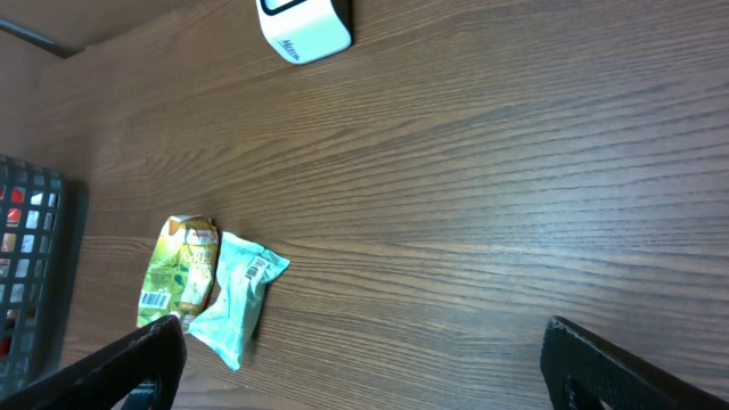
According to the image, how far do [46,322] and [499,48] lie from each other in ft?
2.438

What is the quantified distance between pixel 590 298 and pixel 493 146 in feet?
0.459

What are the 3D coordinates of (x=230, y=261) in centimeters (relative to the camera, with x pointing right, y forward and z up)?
(-14.2, 40.3, -6.4)

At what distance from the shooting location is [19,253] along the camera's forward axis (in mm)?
543

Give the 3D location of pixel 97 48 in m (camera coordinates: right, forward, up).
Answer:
(-0.525, 0.728, 0.308)

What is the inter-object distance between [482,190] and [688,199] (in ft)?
0.451

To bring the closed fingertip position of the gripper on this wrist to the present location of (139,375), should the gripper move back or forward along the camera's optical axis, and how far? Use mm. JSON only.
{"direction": "back", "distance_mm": 18}

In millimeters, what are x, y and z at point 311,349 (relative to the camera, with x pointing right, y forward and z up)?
(-50, 370, -147)

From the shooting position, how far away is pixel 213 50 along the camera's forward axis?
21.23 inches

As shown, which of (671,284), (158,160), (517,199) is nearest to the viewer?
(671,284)

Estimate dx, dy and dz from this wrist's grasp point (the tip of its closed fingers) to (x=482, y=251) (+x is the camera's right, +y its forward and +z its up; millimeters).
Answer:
(102, 214, -5)

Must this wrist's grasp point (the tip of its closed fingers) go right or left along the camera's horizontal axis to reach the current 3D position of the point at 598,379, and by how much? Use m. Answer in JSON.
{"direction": "right", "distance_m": 0.048}

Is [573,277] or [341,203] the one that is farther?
[341,203]

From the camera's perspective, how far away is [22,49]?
84.7cm

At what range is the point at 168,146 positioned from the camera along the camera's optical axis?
0.551m

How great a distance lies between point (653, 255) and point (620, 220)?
0.030 m

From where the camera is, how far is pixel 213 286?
0.443 metres

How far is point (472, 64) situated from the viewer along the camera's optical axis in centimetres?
34.2

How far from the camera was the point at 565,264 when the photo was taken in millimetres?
277

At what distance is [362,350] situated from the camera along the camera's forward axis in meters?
0.344

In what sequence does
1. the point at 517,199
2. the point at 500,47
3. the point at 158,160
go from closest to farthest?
the point at 517,199 < the point at 500,47 < the point at 158,160

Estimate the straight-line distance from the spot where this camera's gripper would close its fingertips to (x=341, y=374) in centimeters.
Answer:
28.6

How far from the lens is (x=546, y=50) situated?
31.2 centimetres

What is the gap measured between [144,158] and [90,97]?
0.257 metres

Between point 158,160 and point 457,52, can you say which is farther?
point 158,160

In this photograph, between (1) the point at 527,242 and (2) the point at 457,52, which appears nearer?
(1) the point at 527,242

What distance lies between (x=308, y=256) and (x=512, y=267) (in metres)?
0.202
